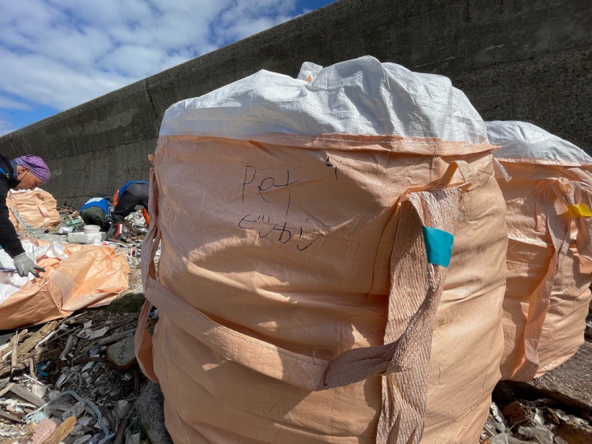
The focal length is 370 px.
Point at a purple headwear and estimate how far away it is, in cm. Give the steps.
Pixel: (34, 166)
Opposite edges: (17, 157), (50, 176)
Apparent size = √((50 − 17)² + (176 − 157)²) = 38 px
Physical size ≈ 25.7 cm
Depth = focal length × physical size / apparent size = 370 × 25.7 / 38 = 250.2 cm
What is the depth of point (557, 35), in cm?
173.2
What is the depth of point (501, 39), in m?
1.862
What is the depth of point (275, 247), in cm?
87.2
